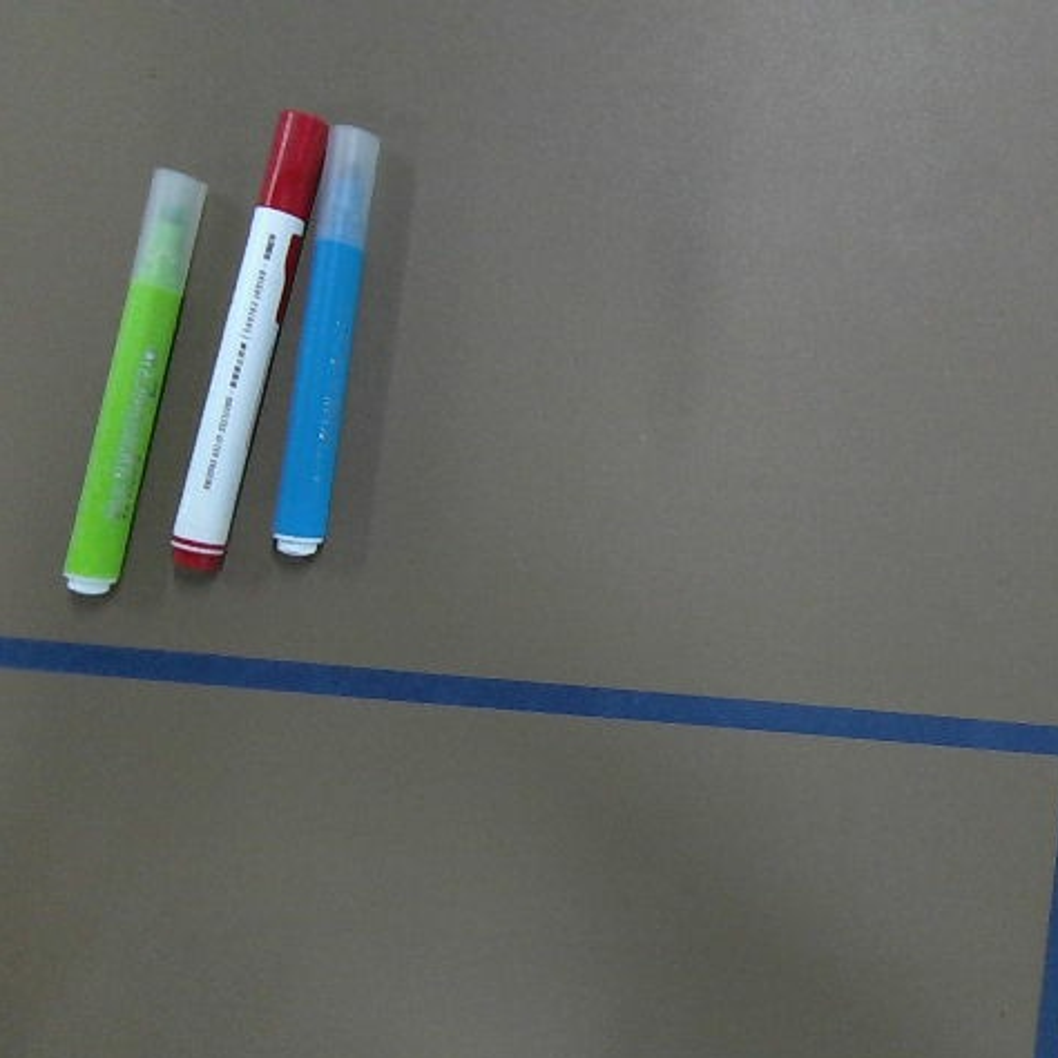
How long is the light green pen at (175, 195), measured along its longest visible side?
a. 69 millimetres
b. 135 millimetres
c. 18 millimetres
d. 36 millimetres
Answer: b.
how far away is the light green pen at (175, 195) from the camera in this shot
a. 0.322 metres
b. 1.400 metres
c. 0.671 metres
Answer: a.
